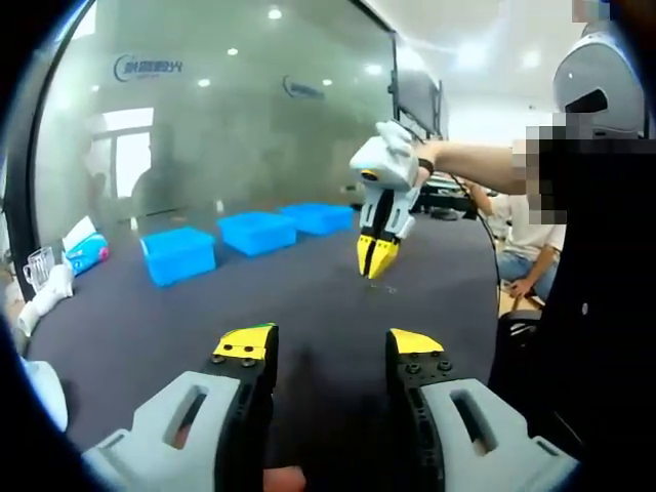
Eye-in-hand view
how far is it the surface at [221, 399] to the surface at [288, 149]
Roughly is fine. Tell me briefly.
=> Looks like 84 cm.
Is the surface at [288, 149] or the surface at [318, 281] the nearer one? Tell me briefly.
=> the surface at [318, 281]
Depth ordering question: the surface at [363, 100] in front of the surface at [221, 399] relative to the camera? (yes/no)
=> No.
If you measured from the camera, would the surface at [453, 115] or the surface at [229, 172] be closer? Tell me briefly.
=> The surface at [229, 172] is nearer the lens.
